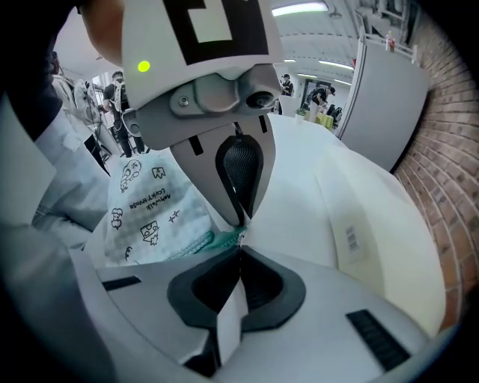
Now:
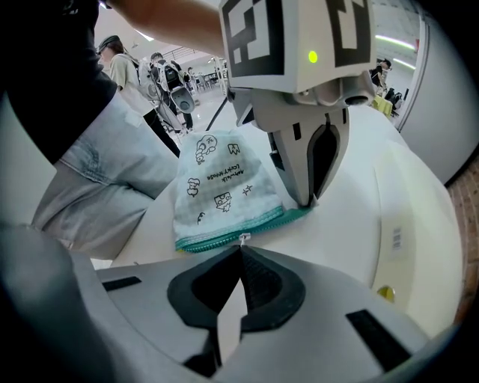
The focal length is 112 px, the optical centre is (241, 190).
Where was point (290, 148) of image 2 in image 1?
[192, 165]
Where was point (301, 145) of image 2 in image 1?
[208, 161]
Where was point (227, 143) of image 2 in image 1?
[152, 167]
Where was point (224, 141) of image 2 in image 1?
[148, 165]
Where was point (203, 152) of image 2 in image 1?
[127, 179]
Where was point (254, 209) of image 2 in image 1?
[182, 239]
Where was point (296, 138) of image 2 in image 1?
[197, 153]
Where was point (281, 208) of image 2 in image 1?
[210, 233]
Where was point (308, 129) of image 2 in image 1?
[212, 142]
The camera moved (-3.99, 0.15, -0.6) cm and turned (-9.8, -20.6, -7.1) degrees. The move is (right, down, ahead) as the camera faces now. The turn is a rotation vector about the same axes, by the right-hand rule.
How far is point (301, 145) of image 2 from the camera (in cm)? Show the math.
Match in image 1: (208, 161)
Lens distortion: too large to triangulate
Depth ≈ 9.7 cm
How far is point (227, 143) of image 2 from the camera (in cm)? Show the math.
Match in image 1: (152, 167)
Lens distortion: too large to triangulate
Depth ≈ 14.9 cm
